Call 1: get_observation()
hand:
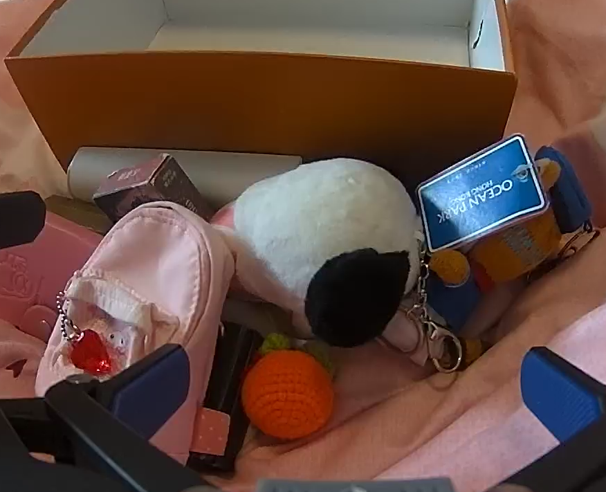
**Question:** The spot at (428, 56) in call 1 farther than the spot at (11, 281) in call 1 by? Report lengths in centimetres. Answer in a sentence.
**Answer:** The spot at (428, 56) in call 1 sits 13 centimetres further back.

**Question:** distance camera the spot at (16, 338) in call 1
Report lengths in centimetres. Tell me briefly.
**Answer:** Close to 25 centimetres.

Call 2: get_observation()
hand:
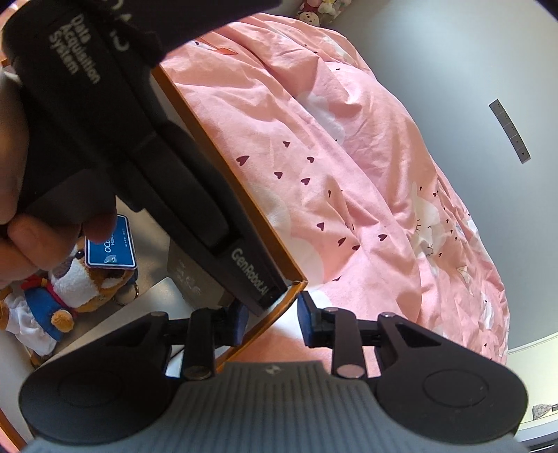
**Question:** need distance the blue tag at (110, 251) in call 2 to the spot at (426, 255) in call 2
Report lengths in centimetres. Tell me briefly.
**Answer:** Just about 56 centimetres.

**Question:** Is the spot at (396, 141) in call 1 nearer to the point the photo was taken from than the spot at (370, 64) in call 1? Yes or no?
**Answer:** no

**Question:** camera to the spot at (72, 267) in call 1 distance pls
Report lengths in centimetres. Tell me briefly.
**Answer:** Looks like 27 centimetres.

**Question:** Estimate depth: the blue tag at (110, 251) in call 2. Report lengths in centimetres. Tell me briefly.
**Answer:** About 16 centimetres.

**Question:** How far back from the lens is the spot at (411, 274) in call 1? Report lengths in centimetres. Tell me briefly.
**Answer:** Close to 22 centimetres.

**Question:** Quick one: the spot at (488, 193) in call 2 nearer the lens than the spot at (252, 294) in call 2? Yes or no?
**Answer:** no

